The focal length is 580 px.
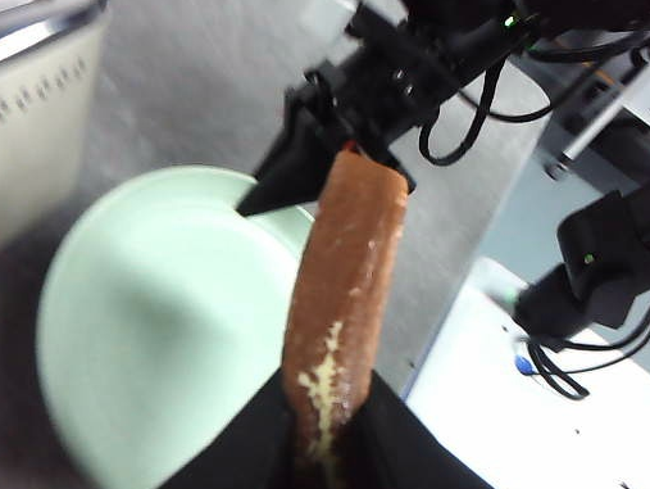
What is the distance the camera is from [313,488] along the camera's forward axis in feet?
0.298

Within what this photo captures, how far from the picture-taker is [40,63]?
27.9 centimetres

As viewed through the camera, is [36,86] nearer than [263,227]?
Yes

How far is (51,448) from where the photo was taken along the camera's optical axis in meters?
0.336

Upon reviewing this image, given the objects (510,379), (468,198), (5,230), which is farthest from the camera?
(468,198)

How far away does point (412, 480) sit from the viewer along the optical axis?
76 millimetres

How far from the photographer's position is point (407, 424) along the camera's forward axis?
91 mm

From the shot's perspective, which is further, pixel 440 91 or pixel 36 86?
pixel 440 91

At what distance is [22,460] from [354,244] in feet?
1.020

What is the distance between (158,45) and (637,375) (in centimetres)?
59.0

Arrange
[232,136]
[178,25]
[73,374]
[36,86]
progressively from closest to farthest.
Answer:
[36,86] → [73,374] → [232,136] → [178,25]

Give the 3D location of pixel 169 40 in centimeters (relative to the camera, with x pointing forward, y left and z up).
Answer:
(60.2, 16.1, 21.2)

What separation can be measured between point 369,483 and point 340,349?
0.069ft

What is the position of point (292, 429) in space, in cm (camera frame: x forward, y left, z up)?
(9.7, 0.5, -3.0)

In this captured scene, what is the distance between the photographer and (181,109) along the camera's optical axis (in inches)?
21.55

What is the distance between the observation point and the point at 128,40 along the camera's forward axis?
0.575 meters

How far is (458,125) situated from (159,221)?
1.559ft

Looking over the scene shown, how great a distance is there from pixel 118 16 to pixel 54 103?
32.5cm

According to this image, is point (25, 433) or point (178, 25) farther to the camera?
point (178, 25)

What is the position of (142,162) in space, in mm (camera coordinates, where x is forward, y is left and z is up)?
(488, 153, 69)

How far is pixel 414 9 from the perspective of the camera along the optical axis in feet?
1.026

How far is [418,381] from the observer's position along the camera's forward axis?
47.7cm
